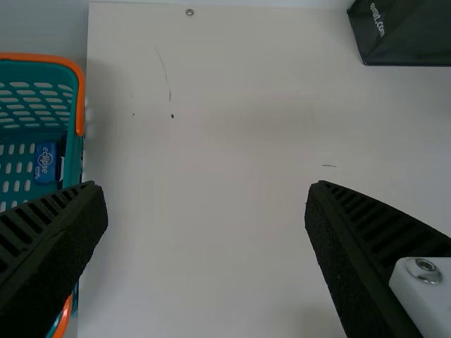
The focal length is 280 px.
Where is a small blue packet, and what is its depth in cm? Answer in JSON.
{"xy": [46, 158], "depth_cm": 48.6}
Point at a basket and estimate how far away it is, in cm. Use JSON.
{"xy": [41, 86], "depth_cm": 41.5}
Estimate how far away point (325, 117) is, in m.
0.457
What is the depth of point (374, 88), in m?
0.487
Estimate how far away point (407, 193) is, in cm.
43.4
